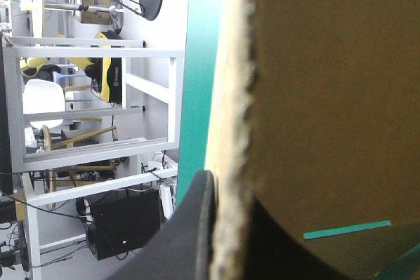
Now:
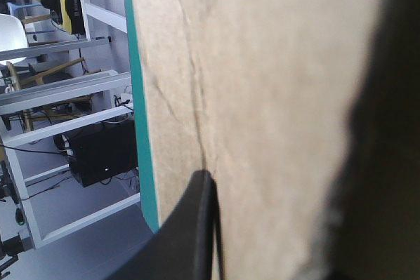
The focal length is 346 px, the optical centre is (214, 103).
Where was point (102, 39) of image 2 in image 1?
[137, 108]
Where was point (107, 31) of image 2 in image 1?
[142, 101]
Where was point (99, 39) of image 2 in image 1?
[133, 108]
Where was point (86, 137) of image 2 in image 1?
[108, 204]
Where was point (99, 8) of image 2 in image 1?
[138, 77]
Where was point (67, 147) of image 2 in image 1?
[87, 212]
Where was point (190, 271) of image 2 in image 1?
on the gripper
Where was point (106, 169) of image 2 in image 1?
[124, 242]
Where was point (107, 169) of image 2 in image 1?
[124, 242]
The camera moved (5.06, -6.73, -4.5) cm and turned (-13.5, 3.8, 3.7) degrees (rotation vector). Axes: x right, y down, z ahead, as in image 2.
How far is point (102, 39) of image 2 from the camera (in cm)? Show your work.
Same point in image 1: (137, 108)
Lens distortion: small
Corrected for the turn = (137, 108) rotated by (13.5, -3.8, -3.7) degrees = (108, 31)
Parallax in y = 31 - 39 = -8 px, too small to triangulate
Depth ≈ 320.4 cm
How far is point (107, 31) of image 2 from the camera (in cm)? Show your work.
Same point in image 1: (142, 101)
Lens distortion: small
Corrected for the turn = (142, 101) rotated by (13.5, -3.8, -3.7) degrees = (112, 23)
Parallax in y = 23 - 31 = -8 px, too small to triangulate
Depth ≈ 310.3 cm
